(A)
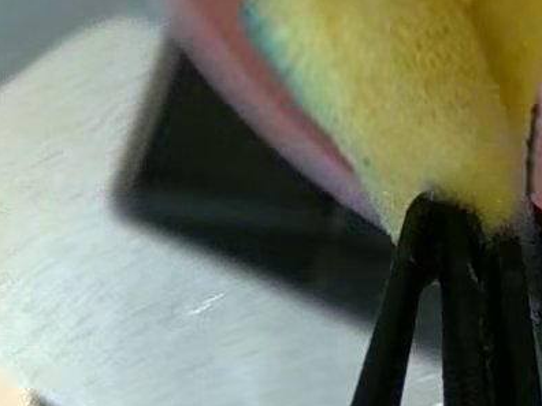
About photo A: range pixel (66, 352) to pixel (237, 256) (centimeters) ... 10
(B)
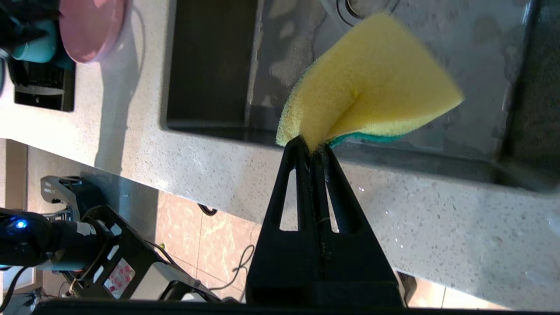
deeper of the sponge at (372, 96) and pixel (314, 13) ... pixel (314, 13)
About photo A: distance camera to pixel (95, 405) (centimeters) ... 44
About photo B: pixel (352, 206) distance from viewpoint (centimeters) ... 9
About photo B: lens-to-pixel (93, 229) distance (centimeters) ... 54
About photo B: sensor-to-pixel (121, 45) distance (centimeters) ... 52
